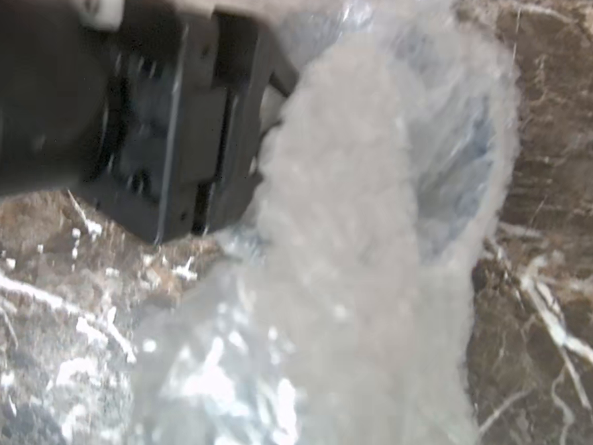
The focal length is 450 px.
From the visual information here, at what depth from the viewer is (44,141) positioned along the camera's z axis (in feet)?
0.353

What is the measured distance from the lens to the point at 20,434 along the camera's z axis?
0.242 metres

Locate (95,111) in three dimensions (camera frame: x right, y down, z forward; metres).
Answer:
(-0.057, -0.029, 0.117)

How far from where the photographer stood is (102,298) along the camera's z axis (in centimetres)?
24.0

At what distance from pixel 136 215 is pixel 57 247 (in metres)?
0.140

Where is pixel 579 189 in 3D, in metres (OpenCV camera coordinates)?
(0.139, -0.017, 0.240)

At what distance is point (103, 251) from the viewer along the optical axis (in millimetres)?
240

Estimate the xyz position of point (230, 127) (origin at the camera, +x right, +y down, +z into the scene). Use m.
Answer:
(-0.021, -0.028, 0.133)

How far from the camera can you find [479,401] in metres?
0.241

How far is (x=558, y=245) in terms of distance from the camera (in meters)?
0.240

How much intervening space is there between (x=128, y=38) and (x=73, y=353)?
0.185 meters

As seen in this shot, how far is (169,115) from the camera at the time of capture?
0.116m

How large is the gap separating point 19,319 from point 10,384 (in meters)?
0.033

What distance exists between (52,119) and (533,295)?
0.230 meters

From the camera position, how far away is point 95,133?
12.1 centimetres

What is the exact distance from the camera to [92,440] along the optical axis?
0.241 meters

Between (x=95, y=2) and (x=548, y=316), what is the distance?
0.785 feet

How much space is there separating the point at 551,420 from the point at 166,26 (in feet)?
0.798
